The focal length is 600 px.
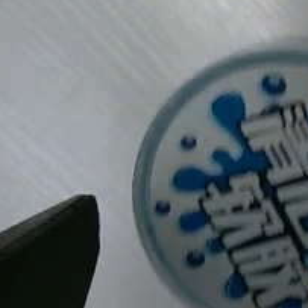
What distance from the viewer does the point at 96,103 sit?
0.201 meters

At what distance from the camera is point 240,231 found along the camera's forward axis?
125mm

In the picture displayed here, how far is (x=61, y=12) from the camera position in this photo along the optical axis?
0.197 metres

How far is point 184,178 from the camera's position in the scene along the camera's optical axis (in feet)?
0.413

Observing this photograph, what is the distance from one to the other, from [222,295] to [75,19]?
106mm

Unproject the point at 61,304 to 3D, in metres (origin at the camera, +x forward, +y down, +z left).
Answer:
(0.135, 0.032, 0.019)

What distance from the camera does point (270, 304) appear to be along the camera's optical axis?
127mm

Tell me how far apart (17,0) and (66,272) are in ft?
0.326

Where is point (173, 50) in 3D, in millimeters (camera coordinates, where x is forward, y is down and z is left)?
(190, -32, -7)

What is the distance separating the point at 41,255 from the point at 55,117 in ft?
0.285

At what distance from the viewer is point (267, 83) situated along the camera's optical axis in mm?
117

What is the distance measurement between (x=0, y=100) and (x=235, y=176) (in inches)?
4.34

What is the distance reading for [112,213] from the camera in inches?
8.18

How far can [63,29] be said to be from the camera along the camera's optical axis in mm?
198

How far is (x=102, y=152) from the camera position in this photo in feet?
0.669

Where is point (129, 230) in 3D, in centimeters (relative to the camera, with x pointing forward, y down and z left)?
(20.8, 2.5, 0.7)
